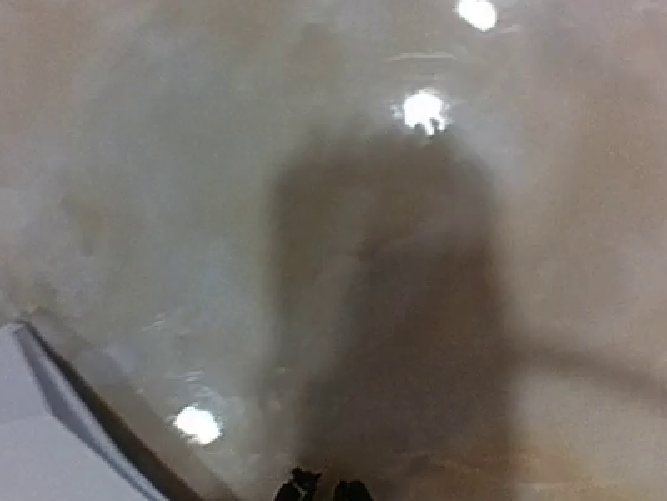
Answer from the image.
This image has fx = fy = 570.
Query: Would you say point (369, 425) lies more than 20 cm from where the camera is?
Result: no
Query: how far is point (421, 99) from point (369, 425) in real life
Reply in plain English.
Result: Best guess: 5.6 cm.
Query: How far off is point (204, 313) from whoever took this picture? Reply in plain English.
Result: About 9.7 cm.
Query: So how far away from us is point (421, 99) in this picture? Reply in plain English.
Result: Maybe 8.9 cm.
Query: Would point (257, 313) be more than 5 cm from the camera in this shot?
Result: yes
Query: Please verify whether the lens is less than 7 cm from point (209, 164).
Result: no
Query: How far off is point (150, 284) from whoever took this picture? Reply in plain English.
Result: 9.8 cm from the camera.
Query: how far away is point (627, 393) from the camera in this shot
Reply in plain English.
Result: It's roughly 9.0 cm from the lens.
